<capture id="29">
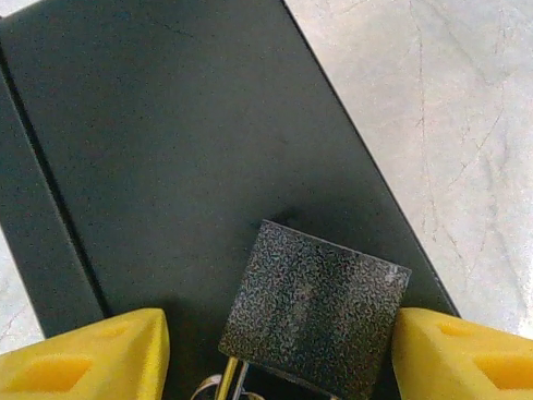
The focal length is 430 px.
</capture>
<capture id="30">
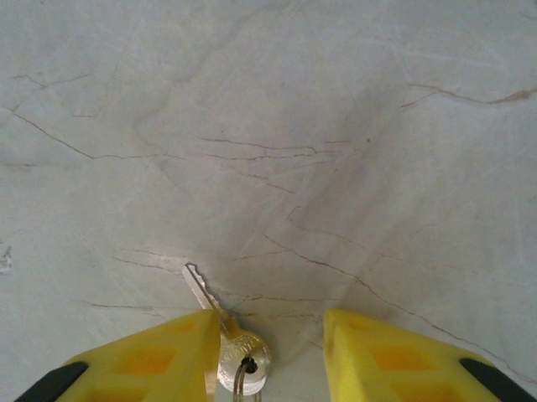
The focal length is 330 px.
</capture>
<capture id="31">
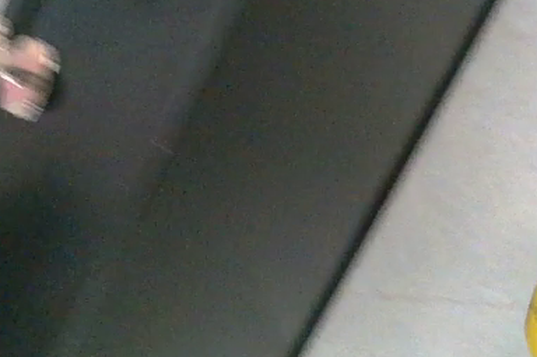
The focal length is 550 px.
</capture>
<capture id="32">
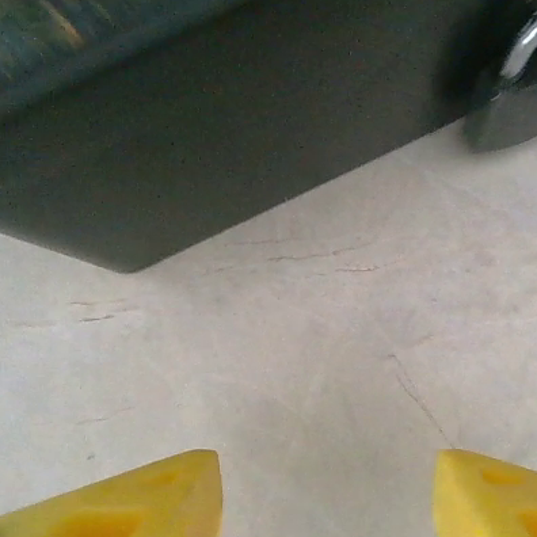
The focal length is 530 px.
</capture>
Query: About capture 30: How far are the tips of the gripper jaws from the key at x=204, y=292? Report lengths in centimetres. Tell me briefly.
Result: 2.2cm, roughly.
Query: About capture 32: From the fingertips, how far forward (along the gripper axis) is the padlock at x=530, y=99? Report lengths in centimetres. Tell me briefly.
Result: 5.2cm forward.
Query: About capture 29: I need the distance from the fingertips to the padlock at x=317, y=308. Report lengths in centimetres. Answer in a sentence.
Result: It's 1.6cm.
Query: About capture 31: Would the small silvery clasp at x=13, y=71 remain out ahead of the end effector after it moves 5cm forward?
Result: Yes
